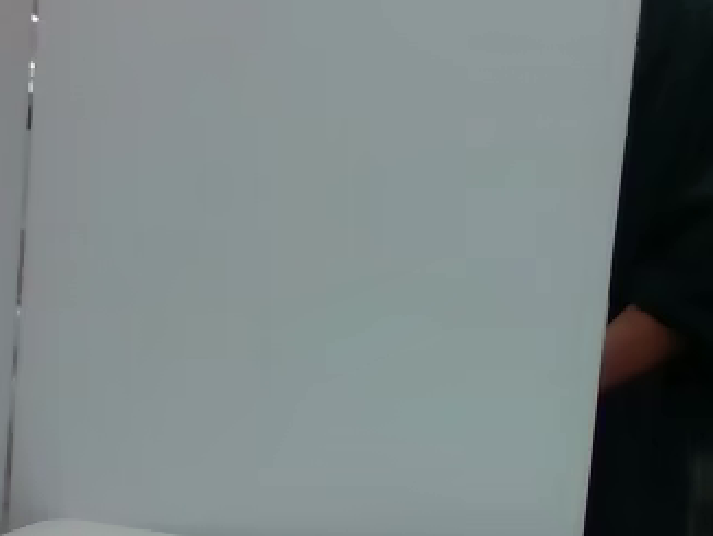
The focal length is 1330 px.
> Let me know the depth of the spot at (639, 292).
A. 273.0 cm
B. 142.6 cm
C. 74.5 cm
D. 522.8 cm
B. 142.6 cm
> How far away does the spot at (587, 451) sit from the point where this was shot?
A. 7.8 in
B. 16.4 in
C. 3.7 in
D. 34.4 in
D. 34.4 in
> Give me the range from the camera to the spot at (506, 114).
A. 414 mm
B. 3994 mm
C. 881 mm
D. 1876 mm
C. 881 mm
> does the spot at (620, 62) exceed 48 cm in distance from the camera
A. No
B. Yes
B. Yes
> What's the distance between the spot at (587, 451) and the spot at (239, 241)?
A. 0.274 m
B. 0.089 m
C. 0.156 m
A. 0.274 m
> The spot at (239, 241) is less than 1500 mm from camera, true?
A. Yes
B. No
A. Yes
